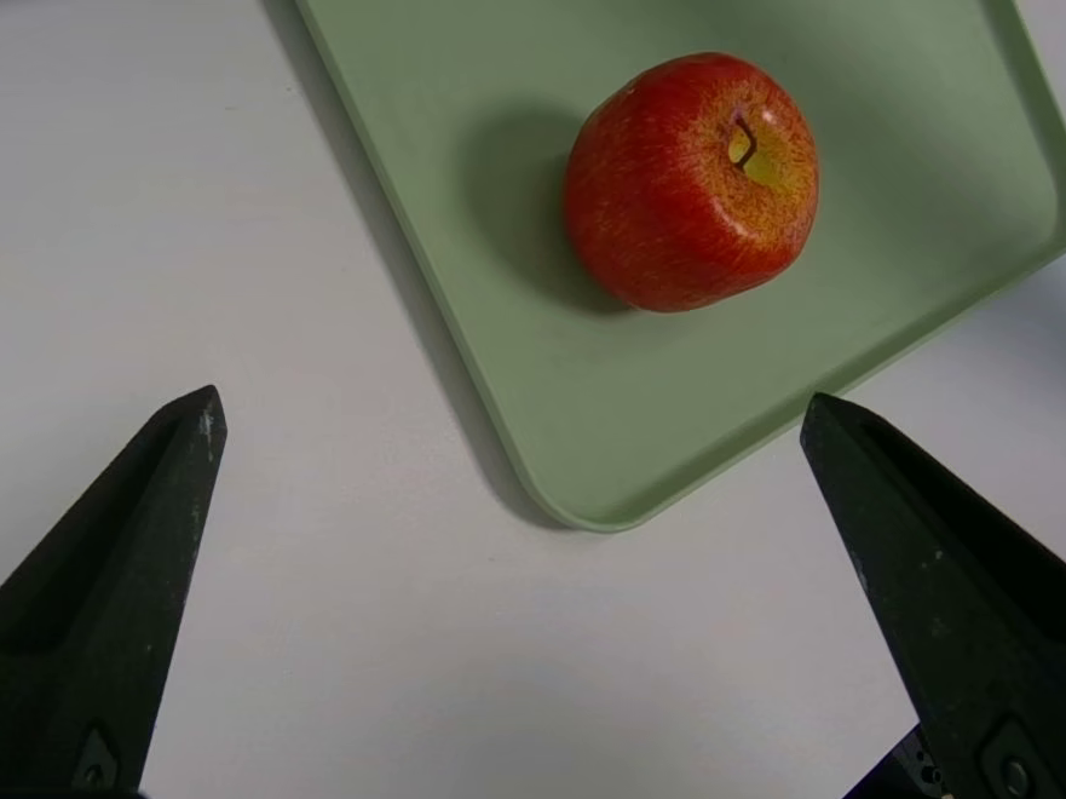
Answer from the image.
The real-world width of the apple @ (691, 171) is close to 8.0 cm.
